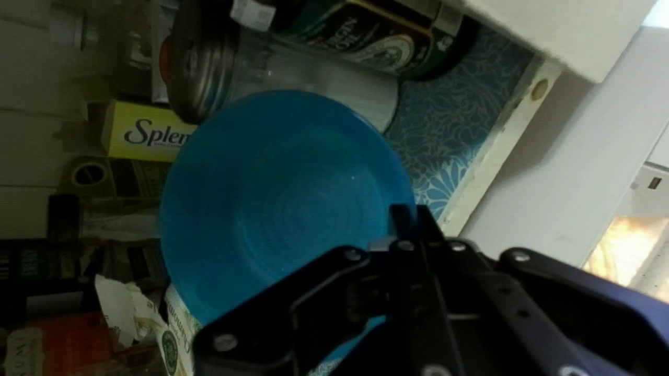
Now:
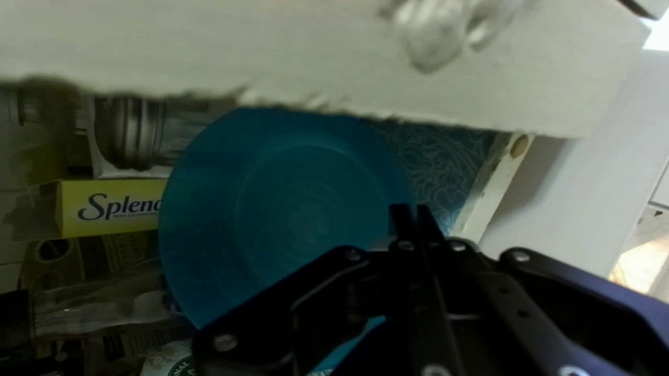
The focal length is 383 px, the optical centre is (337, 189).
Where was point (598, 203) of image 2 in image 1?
[599, 164]
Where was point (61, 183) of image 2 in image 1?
[115, 103]
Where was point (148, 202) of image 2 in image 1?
[186, 136]
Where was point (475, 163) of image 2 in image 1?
[499, 102]
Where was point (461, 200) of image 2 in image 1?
[483, 136]
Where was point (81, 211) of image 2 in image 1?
[128, 133]
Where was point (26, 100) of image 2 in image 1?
[90, 25]
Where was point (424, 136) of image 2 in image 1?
[455, 81]
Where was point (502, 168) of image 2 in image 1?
[523, 108]
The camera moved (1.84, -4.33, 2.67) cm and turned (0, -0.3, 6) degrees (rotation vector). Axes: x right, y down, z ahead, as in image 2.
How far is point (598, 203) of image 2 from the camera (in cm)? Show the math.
In image 1: (599, 164)
Lens distortion: small
With the camera's turn undone = (599, 164) rotated by (0, 0.3, -6) degrees = (598, 136)
Disparity in y = 136 − 203 = -67 px
Pixels from centre = 136 − 189 = -53 px
Depth = (focal length × move down − pixels from centre × move ahead) / disparity = (383 × (-4.33) − (-53) × 2.67) / (-67) = (-1658.39 − (-141.51)) / (-67) = -1516.88 / (-67) = 22.6 cm
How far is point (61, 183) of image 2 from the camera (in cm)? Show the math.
In image 1: (115, 103)
Lens distortion: small
With the camera's turn undone = (115, 103) rotated by (0, 0.3, -6) degrees = (110, 127)
Disparity in y = 127 − 183 = -56 px
Pixels from centre = 127 − 189 = -62 px
Depth = (focal length × move down − pixels from centre × move ahead) / disparity = (383 × (-4.33) − (-62) × 2.67) / (-56) = (-1658.39 − (-165.54)) / (-56) = -1492.85 / (-56) = 26.7 cm
